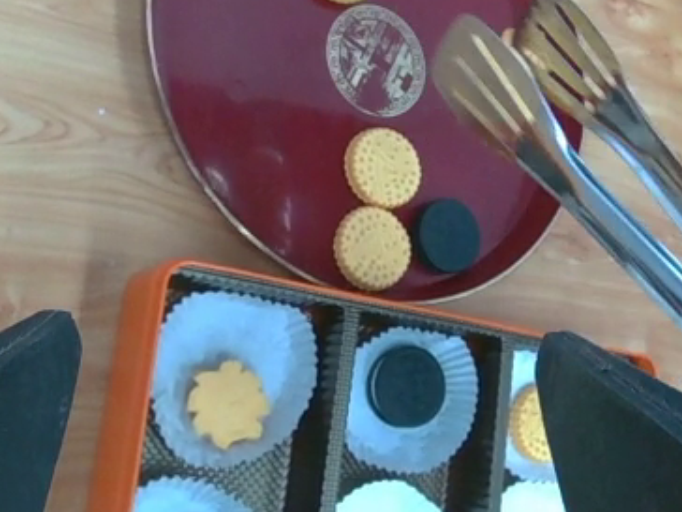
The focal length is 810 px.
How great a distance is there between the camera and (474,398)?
47.0 centimetres

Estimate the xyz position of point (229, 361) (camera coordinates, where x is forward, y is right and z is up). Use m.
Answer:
(0.419, -0.058, -0.054)

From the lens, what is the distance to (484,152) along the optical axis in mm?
527

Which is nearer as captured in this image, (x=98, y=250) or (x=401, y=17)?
(x=98, y=250)

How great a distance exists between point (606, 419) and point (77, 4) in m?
0.375

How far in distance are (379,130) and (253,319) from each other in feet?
0.453

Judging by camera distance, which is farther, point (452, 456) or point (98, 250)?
point (452, 456)

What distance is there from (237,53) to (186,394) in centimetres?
18.9

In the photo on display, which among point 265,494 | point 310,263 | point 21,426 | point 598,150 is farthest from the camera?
point 598,150

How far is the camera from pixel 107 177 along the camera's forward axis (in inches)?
16.13

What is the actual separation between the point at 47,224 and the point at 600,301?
37.3cm

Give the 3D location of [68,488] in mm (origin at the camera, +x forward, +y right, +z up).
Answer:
(384, -131, -111)

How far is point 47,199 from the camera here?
0.394 meters

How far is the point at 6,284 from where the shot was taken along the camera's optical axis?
1.249 feet

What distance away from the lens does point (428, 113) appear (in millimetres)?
509

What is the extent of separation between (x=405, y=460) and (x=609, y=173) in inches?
10.13

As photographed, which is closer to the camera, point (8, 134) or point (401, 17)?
point (8, 134)

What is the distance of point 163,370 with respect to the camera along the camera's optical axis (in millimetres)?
398

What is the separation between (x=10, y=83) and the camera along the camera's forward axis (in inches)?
15.38

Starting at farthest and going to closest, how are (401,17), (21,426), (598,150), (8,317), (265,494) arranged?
(598,150), (401,17), (265,494), (8,317), (21,426)

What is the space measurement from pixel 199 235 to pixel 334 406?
0.115m

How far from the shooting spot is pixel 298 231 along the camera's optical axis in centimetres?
45.5

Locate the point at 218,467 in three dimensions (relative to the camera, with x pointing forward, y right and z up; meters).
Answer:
(0.406, -0.062, -0.106)
